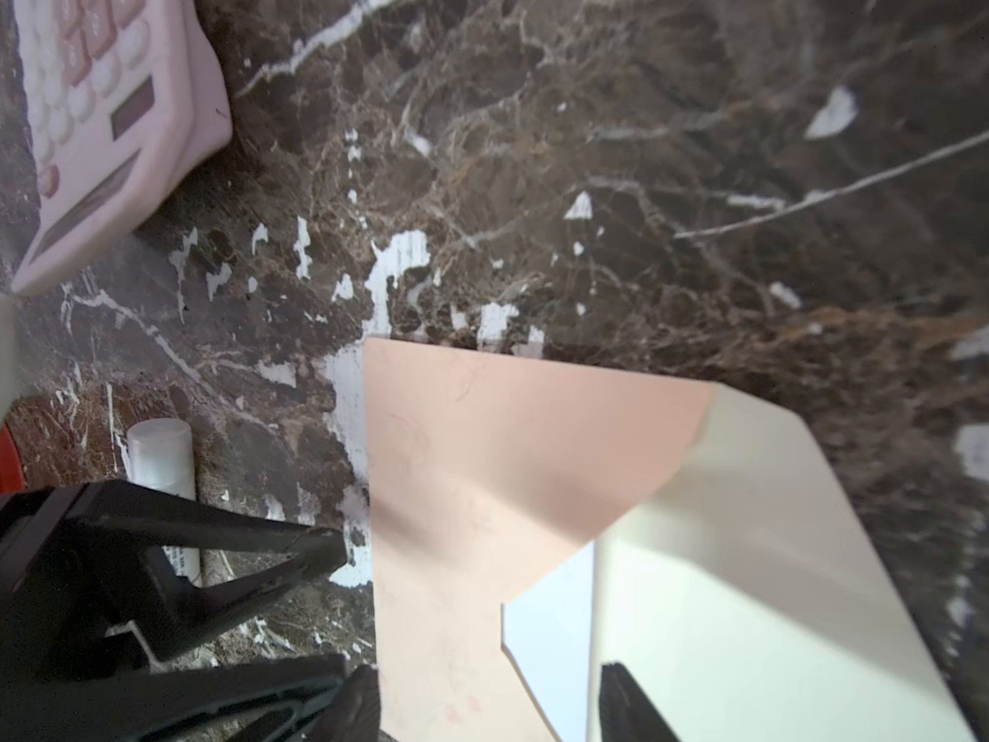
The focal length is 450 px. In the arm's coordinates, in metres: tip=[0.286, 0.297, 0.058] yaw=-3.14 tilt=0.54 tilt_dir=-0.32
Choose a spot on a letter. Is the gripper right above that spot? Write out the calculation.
Letter: at (557, 618)
Where the gripper would land: (555, 538)
Error right in the image ~ 0.003 m
Error up in the image ~ -0.025 m
Image right, in the arm's axes = (cos(yaw), sin(yaw)) = (cos(-3.14), sin(-3.14)) = (-1.000, -0.002)
Image up, in the arm's axes = (-sin(yaw), cos(yaw)) = (0.002, -1.000)
Move = error right * image right + error up * image up = 0.003 * (-1.000, -0.002) + (-0.025) * (0.002, -1.000) = (-0.003, 0.025) m
Target = tip + move = (0.286, 0.297) + (-0.003, 0.025) = (0.283, 0.322) m
Distance to move = sqrt((-0.003)**2 + 0.025**2) = 0.025 m
Lined up (within 0.02 m)? 0.025 >= 0.02, so no
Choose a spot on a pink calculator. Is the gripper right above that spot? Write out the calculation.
Pink calculator: at (109, 116)
Where the gripper would land: (555, 538)
Error right in the image ~ -0.173 m
Error up in the image ~ 0.119 m
Image right, in the arm's axes = (cos(yaw), sin(yaw)) = (cos(-3.14), sin(-3.14)) = (-1.000, -0.002)
Image up, in the arm's axes = (-sin(yaw), cos(yaw)) = (0.002, -1.000)
Move = error right * image right + error up * image up = -0.173 * (-1.000, -0.002) + 0.119 * (0.002, -1.000) = (0.173, -0.119) m
Target = tip + move = (0.286, 0.297) + (0.173, -0.119) = (0.459, 0.178) m
Distance to move = sqrt(0.173**2 + (-0.119)**2) = 0.210 m
Lined up (within 0.02 m)? 0.210 >= 0.02, so no
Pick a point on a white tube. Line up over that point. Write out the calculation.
White tube: at (162, 453)
Where the gripper would land: (555, 538)
Error right in the image ~ -0.189 m
Error up in the image ~ -0.010 m, ignoring height (the point only appears above the landing spot because of the viewpoint)
Image right, in the arm's axes = (cos(yaw), sin(yaw)) = (cos(-3.14), sin(-3.14)) = (-1.000, -0.002)
Image up, in the arm's axes = (-sin(yaw), cos(yaw)) = (0.002, -1.000)
Move = error right * image right + error up * image up = -0.189 * (-1.000, -0.002) + (-0.010) * (0.002, -1.000) = (0.189, 0.010) m
Target = tip + move = (0.286, 0.297) + (0.189, 0.010) = (0.475, 0.307) m
Distance to move = sqrt(0.189**2 + 0.010**2) = 0.189 m
Lined up before moving (within 0.02 m)? 0.189 >= 0.02, so no
